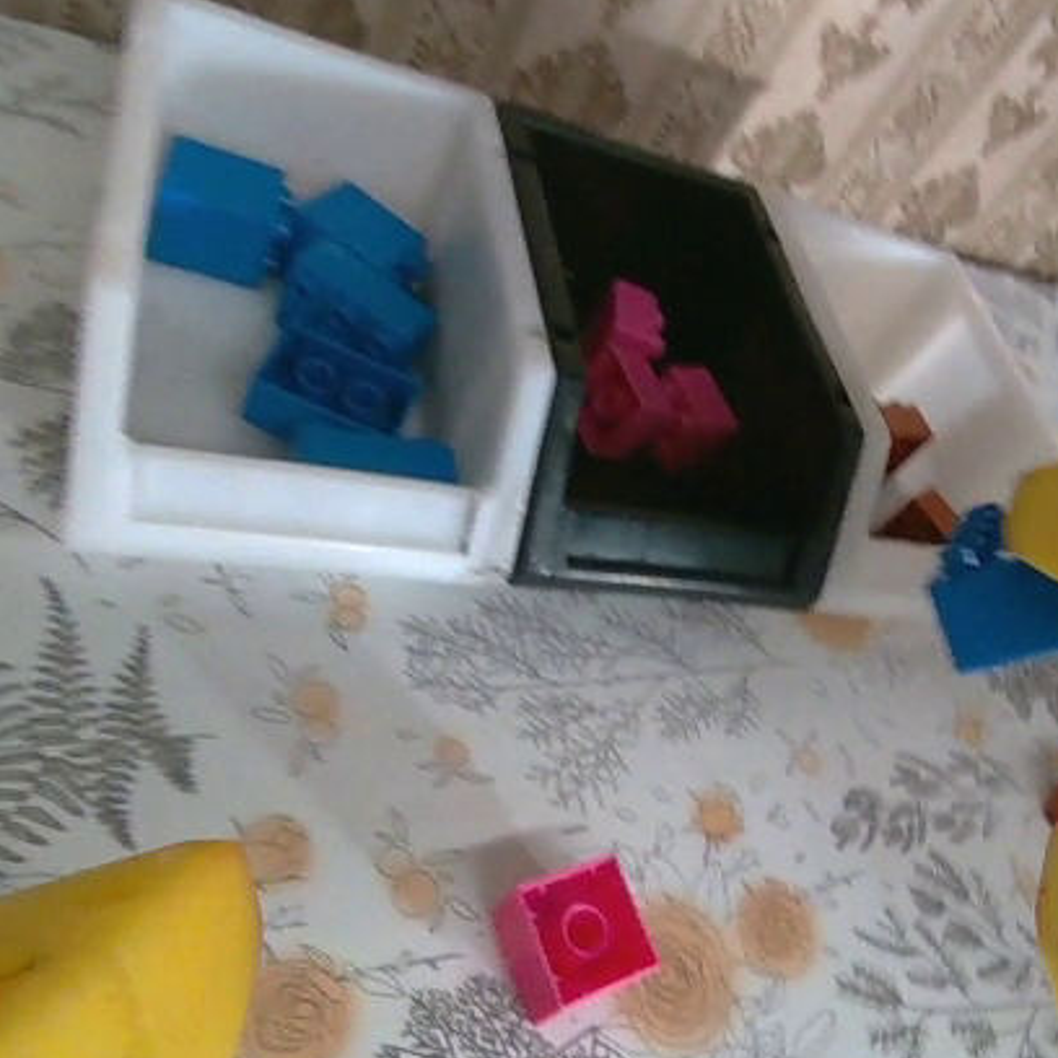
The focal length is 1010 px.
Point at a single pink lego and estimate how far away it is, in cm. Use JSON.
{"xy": [579, 934], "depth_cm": 26.2}
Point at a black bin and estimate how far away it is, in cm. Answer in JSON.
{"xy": [815, 408], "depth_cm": 36.6}
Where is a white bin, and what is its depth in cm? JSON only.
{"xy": [932, 317], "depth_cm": 48.5}
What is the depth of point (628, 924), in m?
0.265
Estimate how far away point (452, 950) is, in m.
0.262
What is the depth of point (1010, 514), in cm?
18.7
